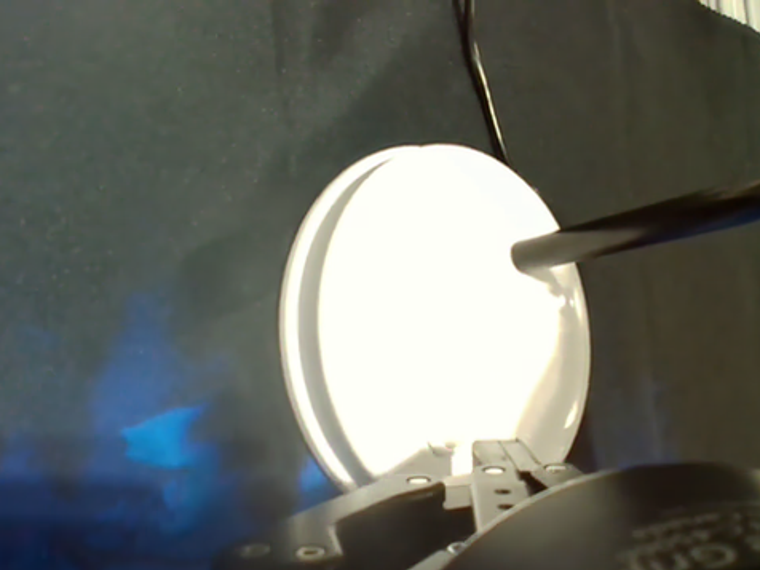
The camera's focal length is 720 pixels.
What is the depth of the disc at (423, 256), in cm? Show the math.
Real span ≈ 10.9 cm
Edges: (408, 145), (449, 450)
Span in pixels = √((449 - 408)² + (450 - 145)²) = 308 px
Distance from the camera = focal length · real span / span in pixels = 720 · 10.9 / 308 = 25.5 cm
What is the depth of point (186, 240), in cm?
22.1
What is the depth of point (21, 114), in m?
0.195
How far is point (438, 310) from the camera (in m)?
0.251
